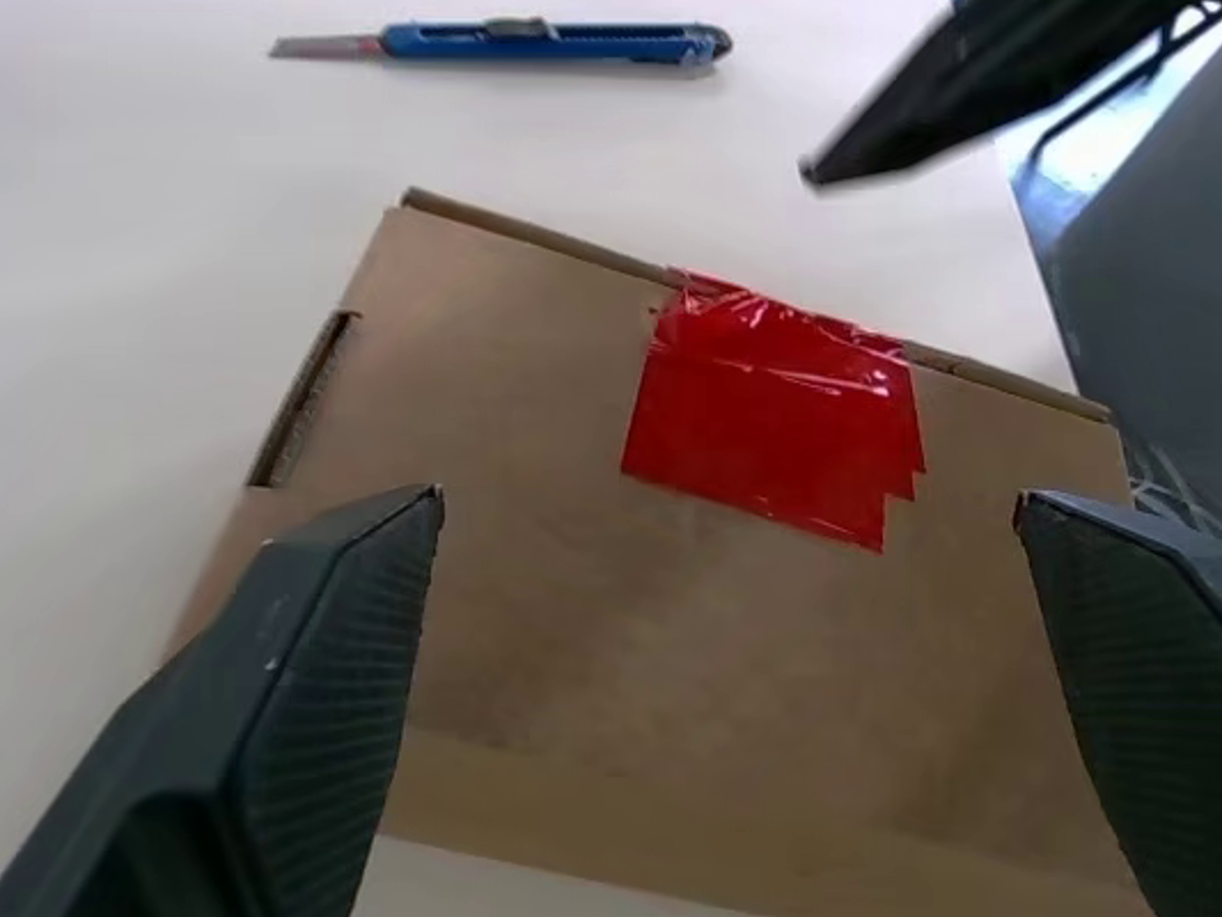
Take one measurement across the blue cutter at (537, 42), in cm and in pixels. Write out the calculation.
True size ≈ 13.8 cm
Opposite edges: (283, 36), (732, 47)
Size in the image = √((732 - 283)² + (47 - 36)²) = 449 px
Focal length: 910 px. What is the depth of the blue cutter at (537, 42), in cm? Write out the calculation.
Distance from the camera = focal length × true size / size in the image = 910 × 13.8 / 449 = 28.0 cm
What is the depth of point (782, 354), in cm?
15.6
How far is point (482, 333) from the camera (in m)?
0.143
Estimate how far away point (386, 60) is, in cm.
25.9
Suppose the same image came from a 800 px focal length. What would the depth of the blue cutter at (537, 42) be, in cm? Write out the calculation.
Distance from the camera = focal length × true size / size in the image = 800 × 13.8 / 449 = 24.6 cm
